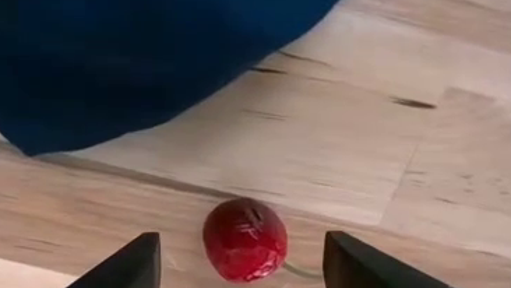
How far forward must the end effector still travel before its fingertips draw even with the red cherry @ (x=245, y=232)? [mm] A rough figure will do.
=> 11 millimeters
